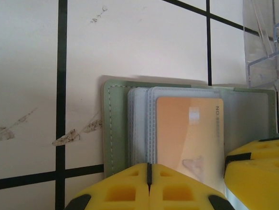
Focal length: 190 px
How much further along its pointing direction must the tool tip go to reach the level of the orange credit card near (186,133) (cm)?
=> about 2.1 cm
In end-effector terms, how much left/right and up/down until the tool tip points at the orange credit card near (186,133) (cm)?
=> 2.1 cm right / 1.0 cm up
